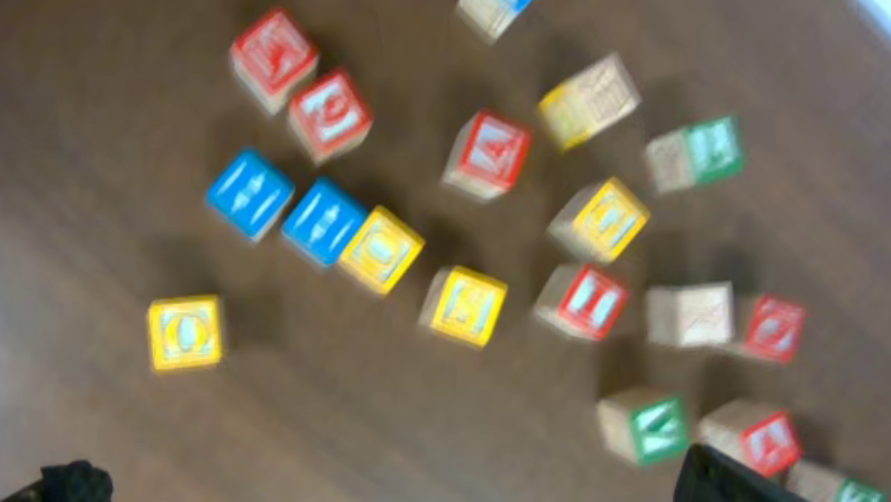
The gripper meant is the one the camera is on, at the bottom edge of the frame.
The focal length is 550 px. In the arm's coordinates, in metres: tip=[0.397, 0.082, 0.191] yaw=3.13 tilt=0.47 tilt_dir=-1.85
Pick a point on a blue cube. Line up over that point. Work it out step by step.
Blue cube: at (250, 193)
Spot straight below the gripper: (322, 359)
Error right in the image ~ -0.036 m
Error up in the image ~ 0.083 m
Image right, in the arm's axes = (cos(yaw), sin(yaw)) = (cos(3.13), sin(3.13)) = (-1.000, 0.012)
Image up, in the arm's axes = (-sin(yaw), cos(yaw)) = (-0.012, -1.000)
Move = error right * image right + error up * image up = -0.036 * (-1.000, 0.012) + 0.083 * (-0.012, -1.000) = (0.035, -0.083) m
New position = tip + move = (0.397, 0.082) + (0.035, -0.083) = (0.432, -0.001) m
Length of the move = sqrt(0.035**2 + (-0.083)**2) = 0.090 m
Lined up before moving (within 0.02 m)? 0.090 >= 0.02, so no
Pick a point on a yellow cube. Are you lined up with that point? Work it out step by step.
Yellow cube: at (385, 247)
Spot straight below the gripper: (322, 359)
Error right in the image ~ 0.029 m
Error up in the image ~ 0.058 m
Image right, in the arm's axes = (cos(yaw), sin(yaw)) = (cos(3.13), sin(3.13)) = (-1.000, 0.012)
Image up, in the arm's axes = (-sin(yaw), cos(yaw)) = (-0.012, -1.000)
Move = error right * image right + error up * image up = 0.029 * (-1.000, 0.012) + 0.058 * (-0.012, -1.000) = (-0.030, -0.058) m
New position = tip + move = (0.397, 0.082) + (-0.030, -0.058) = (0.367, 0.024) m
Length of the move = sqrt((-0.030)**2 + (-0.058)**2) = 0.065 m
Lined up (within 0.02 m)? 0.065 >= 0.02, so no
